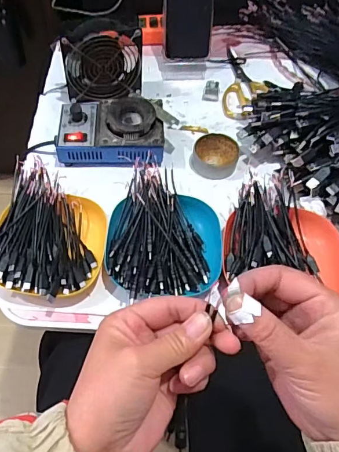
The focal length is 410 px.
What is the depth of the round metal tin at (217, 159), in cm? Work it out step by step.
Edge pixels: (190, 157), (239, 156)
Physical size ~ 7.0 cm
Size in the image = sqrt((239 - 190)**2 + (157 - 156)**2) = 49 px
Distance from the camera = focal length * physical size / size in the image = 410 * 7.0 / 49 = 58.6 cm
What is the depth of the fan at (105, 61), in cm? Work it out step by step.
Edge pixels: (63, 64), (141, 64)
Physical size ~ 12.2 cm
Size in the image = 141 - 63 = 78 px
Distance from the camera = focal length * physical size / size in the image = 410 * 12.2 / 78 = 64.1 cm
